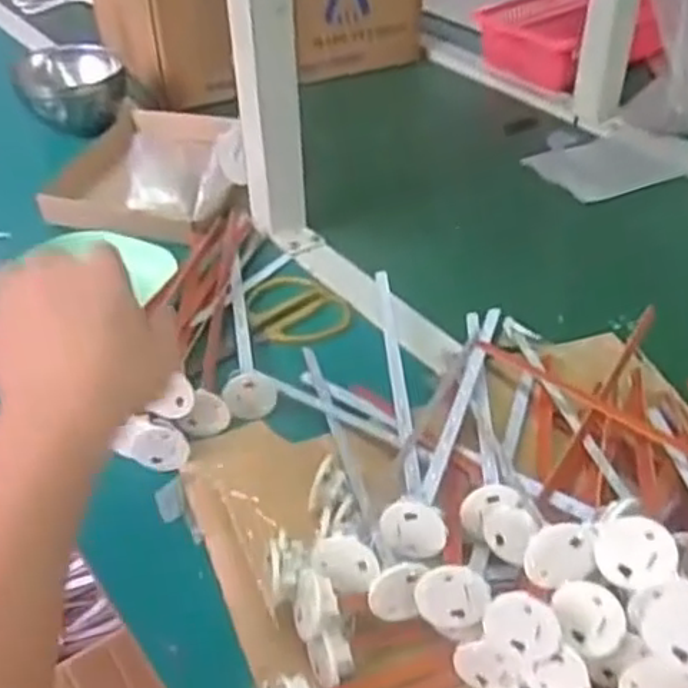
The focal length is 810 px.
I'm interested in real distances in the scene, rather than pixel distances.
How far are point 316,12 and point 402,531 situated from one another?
0.882 m

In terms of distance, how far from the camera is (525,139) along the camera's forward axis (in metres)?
1.077

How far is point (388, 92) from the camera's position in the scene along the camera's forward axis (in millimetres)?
1179

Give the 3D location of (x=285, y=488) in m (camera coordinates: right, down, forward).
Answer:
(-0.040, 0.101, 0.551)

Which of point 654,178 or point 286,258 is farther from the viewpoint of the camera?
point 654,178

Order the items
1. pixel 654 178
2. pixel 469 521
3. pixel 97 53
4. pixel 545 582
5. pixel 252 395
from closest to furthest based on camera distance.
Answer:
1. pixel 545 582
2. pixel 469 521
3. pixel 252 395
4. pixel 654 178
5. pixel 97 53

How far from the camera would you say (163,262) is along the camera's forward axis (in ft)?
2.442

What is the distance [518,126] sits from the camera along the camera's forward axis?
1086 mm

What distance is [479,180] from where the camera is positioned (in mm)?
958

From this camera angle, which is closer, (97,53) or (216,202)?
(216,202)

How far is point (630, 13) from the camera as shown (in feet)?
3.342

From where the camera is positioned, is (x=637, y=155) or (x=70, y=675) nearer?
(x=70, y=675)

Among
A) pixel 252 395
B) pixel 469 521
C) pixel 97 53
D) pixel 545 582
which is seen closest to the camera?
pixel 545 582

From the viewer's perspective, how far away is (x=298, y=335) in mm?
704

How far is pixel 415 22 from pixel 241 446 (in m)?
0.860

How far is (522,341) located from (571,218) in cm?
26.2

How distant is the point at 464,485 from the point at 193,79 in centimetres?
80.7

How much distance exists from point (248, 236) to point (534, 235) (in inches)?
11.61

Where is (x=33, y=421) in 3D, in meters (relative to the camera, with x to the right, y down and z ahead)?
(-0.134, 0.036, 0.354)

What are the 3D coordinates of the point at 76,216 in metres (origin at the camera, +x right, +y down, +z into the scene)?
(-0.256, -0.112, 0.834)

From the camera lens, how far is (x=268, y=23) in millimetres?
742

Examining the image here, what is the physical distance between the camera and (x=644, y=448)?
51.6 cm

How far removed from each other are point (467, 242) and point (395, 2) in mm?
485
